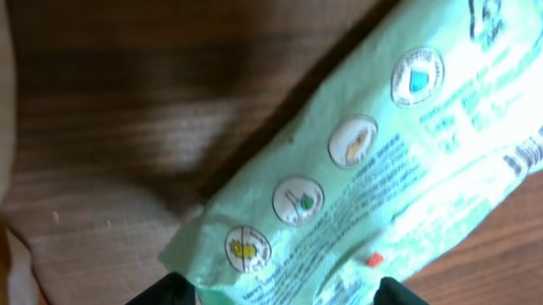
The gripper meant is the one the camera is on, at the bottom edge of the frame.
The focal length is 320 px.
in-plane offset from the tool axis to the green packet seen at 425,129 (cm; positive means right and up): [3.6, 4.9]
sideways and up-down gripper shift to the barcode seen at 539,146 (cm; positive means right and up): [7.1, 4.2]
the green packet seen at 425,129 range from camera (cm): 7.8
